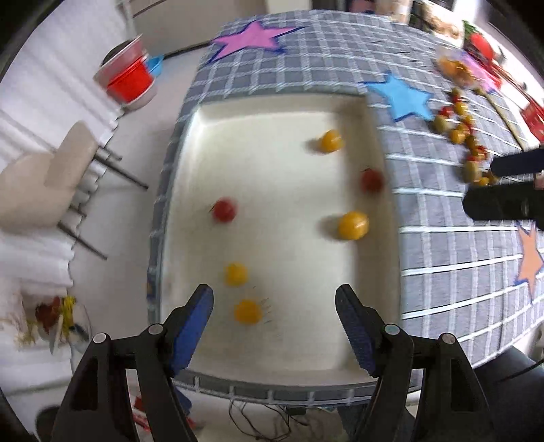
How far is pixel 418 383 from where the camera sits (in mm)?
134

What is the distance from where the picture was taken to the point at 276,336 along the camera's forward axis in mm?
167

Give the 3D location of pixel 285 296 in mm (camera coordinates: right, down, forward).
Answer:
(10, 56, 174)

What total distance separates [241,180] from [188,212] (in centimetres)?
6.4

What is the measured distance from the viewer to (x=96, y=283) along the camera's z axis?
32.00 inches

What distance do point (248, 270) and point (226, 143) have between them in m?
0.143

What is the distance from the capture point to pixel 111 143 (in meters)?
1.027

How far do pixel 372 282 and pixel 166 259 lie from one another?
0.616 ft

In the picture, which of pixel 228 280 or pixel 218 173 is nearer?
pixel 228 280

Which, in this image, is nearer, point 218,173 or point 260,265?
point 260,265

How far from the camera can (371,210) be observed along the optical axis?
0.181m

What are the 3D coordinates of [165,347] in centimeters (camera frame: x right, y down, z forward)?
(-4.3, 4.6, 6.6)

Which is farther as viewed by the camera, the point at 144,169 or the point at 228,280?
the point at 144,169

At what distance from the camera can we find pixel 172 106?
99.9 cm

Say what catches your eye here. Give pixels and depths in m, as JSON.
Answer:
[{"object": "cream tray", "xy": [272, 112], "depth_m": 0.221}]

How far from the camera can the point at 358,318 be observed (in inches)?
3.05

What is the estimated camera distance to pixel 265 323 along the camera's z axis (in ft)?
0.560

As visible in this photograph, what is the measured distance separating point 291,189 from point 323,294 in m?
0.101
